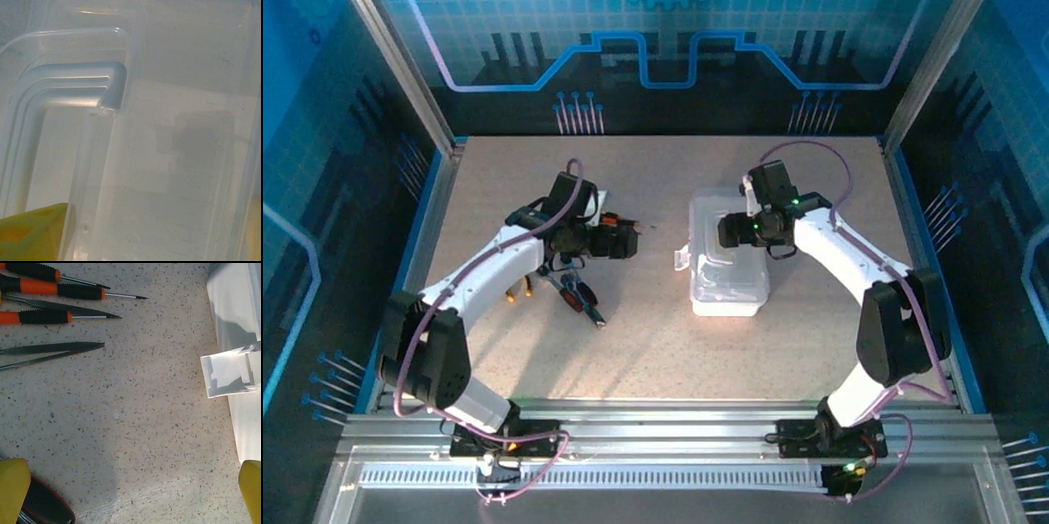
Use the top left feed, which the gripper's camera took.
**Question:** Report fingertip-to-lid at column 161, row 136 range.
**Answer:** Approximately 11.6 cm.

